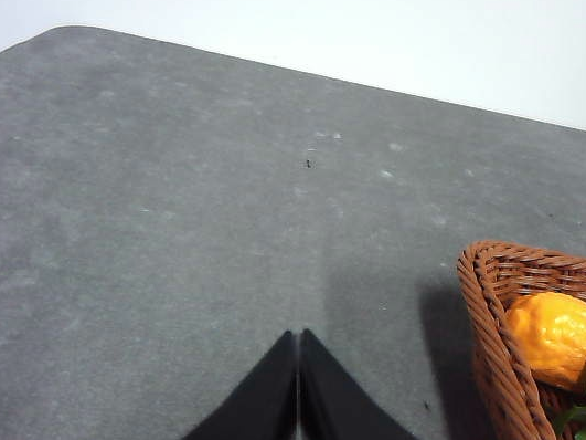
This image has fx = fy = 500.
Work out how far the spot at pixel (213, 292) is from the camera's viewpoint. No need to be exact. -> 0.31 m or so.
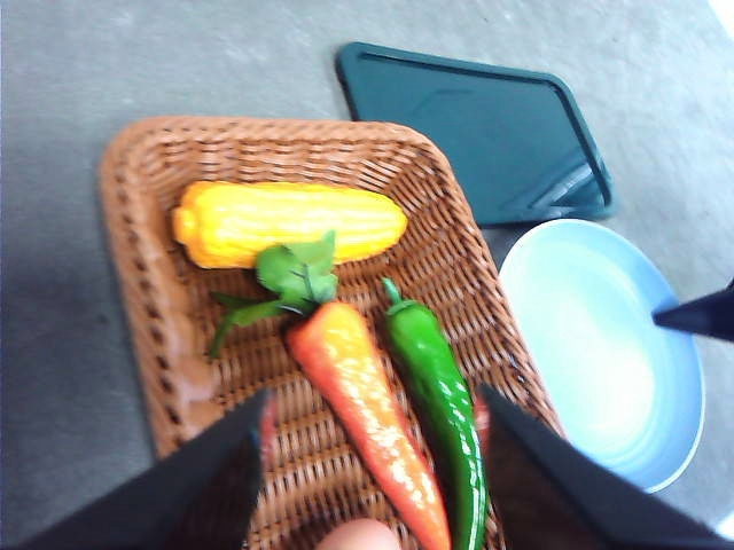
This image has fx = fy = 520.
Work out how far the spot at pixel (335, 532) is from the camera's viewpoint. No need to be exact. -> 0.24 m or so.
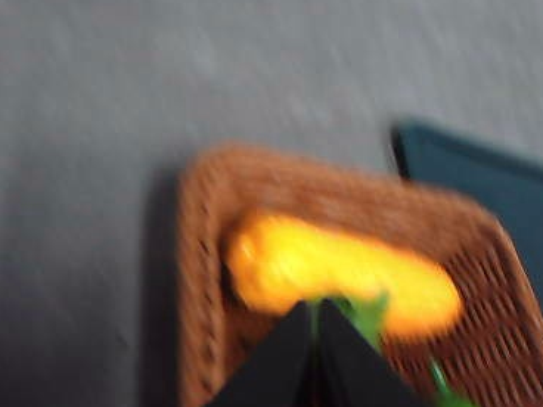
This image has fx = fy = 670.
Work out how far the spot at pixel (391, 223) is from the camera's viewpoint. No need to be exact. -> 0.36 m or so.
